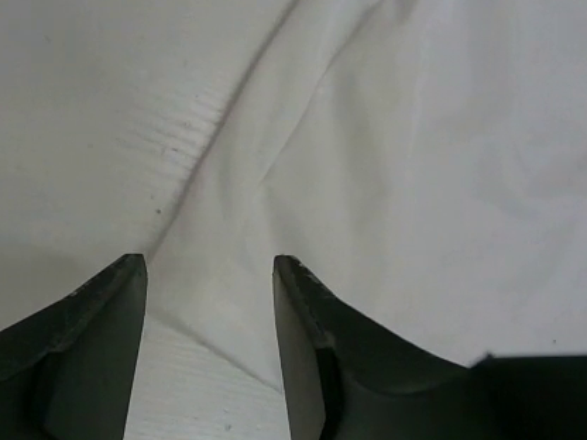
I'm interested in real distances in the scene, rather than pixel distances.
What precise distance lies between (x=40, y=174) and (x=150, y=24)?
68 millimetres

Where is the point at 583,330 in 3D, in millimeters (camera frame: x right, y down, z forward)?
(141, 54, 288)

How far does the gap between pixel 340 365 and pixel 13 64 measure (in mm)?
162

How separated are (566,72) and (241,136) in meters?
0.167

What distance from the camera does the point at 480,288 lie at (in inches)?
10.31

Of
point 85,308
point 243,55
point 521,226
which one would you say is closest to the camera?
point 85,308

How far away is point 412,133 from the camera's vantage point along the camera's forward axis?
0.800 ft

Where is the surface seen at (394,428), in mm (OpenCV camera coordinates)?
(9, 20, 54)

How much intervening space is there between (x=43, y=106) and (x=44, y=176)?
0.025 metres

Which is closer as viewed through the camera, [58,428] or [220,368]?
[58,428]

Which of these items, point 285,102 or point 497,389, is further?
point 285,102

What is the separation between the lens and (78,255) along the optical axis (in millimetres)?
190

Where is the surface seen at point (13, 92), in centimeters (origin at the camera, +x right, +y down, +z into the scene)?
(-9.7, -4.4, 17.9)

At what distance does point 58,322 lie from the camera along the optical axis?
92mm

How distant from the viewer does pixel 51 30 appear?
0.183m

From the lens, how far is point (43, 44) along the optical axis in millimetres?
182

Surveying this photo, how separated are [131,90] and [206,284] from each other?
0.255ft

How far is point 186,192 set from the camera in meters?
0.205

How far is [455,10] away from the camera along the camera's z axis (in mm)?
250

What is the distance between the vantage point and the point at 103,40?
19.0cm

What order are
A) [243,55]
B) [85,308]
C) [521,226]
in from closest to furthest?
[85,308] < [243,55] < [521,226]

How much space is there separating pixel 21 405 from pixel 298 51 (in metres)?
0.183

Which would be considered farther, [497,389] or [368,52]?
[368,52]
